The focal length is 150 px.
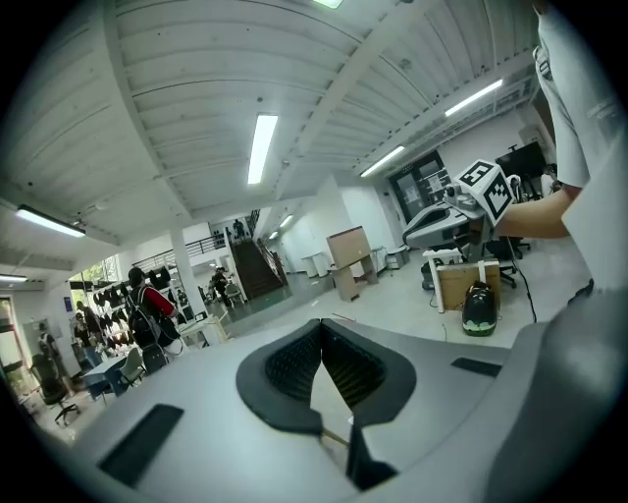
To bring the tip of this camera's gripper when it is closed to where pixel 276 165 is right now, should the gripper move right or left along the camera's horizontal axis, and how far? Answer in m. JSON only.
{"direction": "left", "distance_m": 0.750}

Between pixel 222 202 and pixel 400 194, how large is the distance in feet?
18.117

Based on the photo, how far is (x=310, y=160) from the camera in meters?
2.786

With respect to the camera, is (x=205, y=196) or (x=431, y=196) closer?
(x=205, y=196)

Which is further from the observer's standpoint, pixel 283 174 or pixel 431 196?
pixel 431 196

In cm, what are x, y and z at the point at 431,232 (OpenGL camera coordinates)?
(17.5, 2.5, -19.0)

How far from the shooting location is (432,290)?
191.2 cm

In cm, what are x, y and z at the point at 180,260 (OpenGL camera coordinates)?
(-282.2, -25.4, -244.7)

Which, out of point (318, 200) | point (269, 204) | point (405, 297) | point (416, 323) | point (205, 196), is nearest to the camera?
point (416, 323)

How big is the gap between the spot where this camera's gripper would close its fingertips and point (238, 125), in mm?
2187

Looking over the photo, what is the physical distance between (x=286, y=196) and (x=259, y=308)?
2961mm

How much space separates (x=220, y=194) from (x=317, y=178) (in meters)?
2.370

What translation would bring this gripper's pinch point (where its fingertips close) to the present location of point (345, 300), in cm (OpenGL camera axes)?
(60.5, -99.2, -277.3)

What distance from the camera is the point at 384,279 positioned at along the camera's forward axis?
3196 millimetres

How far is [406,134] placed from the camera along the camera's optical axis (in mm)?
2362

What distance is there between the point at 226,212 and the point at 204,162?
5.007ft

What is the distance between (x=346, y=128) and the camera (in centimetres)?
206.8

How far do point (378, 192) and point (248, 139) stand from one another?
12.789 ft

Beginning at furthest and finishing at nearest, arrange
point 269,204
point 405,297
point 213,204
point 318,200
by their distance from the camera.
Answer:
point 318,200, point 269,204, point 213,204, point 405,297

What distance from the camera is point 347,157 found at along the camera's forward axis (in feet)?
10.197

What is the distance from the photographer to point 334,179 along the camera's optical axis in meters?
3.514

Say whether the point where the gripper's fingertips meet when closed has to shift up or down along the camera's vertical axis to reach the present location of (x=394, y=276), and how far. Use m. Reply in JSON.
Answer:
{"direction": "down", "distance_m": 0.582}

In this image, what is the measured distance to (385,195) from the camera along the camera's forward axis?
4.445 metres

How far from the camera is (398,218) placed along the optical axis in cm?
462.4

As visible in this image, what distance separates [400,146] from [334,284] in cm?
371.2

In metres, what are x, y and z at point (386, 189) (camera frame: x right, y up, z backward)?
(2.397, 2.030, -4.573)

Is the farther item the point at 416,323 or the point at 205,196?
the point at 205,196
